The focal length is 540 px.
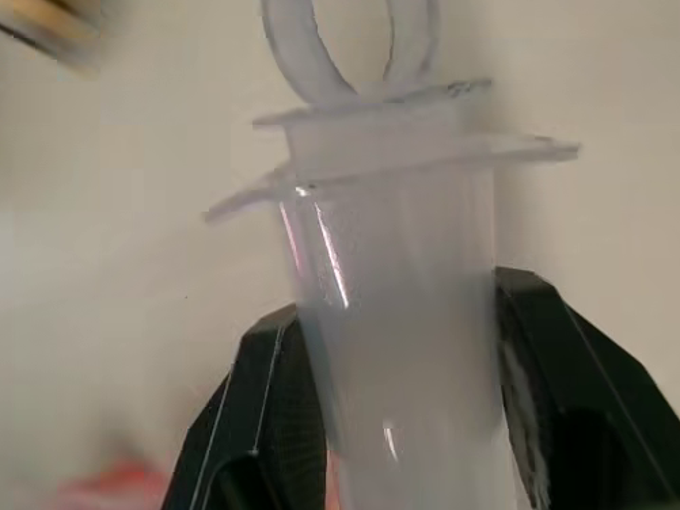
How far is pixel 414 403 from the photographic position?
0.087m

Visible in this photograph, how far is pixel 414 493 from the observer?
0.092 m

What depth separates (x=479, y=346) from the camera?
3.35 inches

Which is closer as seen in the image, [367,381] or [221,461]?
[221,461]

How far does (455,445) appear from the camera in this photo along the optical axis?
89 millimetres

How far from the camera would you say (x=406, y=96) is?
0.262ft

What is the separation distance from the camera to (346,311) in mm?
83

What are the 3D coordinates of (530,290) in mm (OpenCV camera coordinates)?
(28, 5, 79)

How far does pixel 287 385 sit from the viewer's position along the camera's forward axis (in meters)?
0.074

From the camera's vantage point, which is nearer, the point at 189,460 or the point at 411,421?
the point at 189,460

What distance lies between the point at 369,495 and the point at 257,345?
1.41 inches

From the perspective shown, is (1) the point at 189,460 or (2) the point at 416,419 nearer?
(1) the point at 189,460

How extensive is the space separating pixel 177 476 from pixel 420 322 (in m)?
0.041

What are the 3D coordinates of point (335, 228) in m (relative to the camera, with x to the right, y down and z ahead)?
(-0.001, -0.004, 0.080)

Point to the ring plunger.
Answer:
[349, 12]

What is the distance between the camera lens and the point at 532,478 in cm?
6.9
